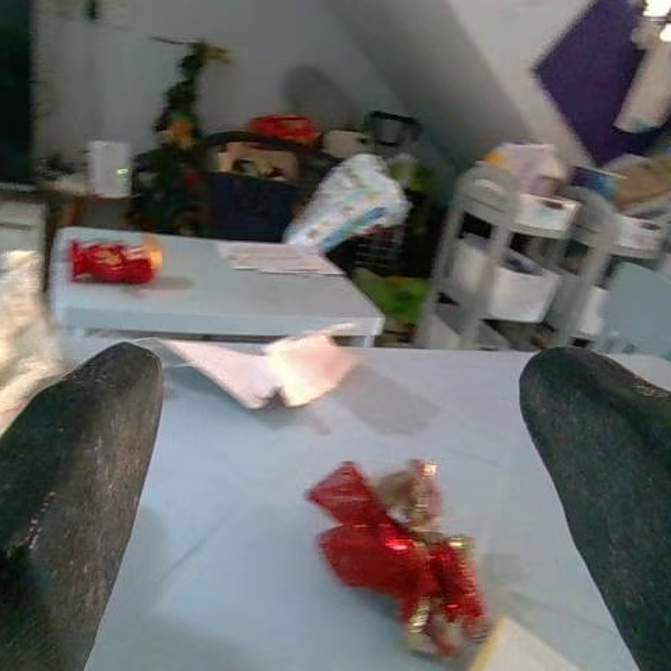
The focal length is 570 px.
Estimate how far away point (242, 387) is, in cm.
34.1
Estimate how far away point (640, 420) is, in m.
0.07
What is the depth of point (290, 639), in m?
0.21
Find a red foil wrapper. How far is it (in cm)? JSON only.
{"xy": [98, 262], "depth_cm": 111.5}
